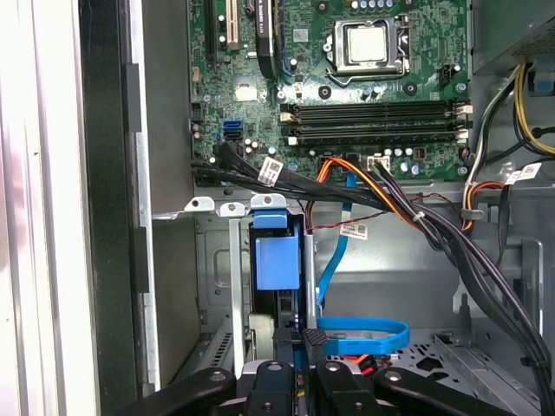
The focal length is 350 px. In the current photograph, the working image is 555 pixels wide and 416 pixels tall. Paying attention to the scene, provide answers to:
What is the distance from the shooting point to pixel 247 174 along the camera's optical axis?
0.824 feet

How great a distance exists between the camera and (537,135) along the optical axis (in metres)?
0.30

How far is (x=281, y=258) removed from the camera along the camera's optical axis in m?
0.17

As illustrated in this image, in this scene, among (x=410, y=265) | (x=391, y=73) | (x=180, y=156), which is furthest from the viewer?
(x=410, y=265)

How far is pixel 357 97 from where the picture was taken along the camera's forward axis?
0.997 ft

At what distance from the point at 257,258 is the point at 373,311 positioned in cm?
20.0

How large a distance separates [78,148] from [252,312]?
272 mm

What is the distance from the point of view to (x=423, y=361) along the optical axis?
0.928ft

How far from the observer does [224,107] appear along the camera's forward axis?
31.0 cm

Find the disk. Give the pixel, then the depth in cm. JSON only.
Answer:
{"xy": [277, 261], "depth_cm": 17.1}

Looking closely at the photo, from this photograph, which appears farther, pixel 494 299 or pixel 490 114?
pixel 490 114

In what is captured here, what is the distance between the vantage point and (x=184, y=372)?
251 millimetres

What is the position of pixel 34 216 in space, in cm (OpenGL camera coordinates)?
(-24.5, -0.3, -34.4)

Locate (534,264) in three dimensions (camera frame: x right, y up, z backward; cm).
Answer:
(19.6, -3.9, -25.7)

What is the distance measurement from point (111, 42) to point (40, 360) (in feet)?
1.13

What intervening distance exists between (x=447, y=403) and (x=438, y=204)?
0.25 metres

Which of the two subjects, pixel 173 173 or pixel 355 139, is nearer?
pixel 173 173

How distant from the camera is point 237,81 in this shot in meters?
0.31
